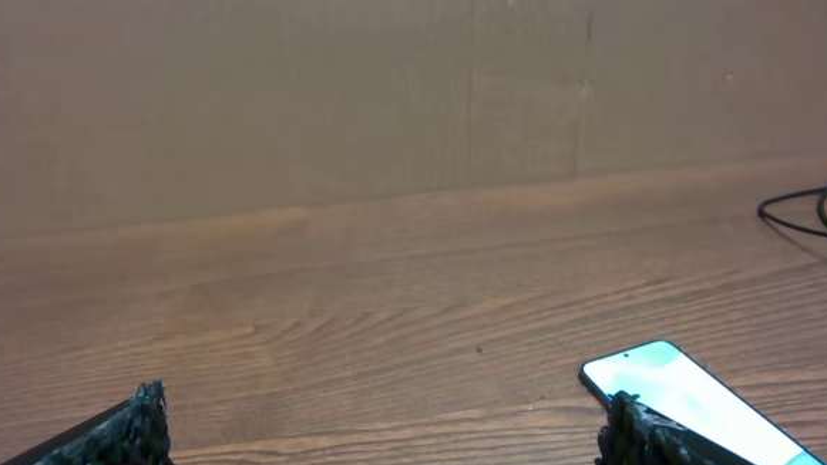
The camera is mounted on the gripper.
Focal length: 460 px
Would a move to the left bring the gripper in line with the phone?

No

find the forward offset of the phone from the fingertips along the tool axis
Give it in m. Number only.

0.173

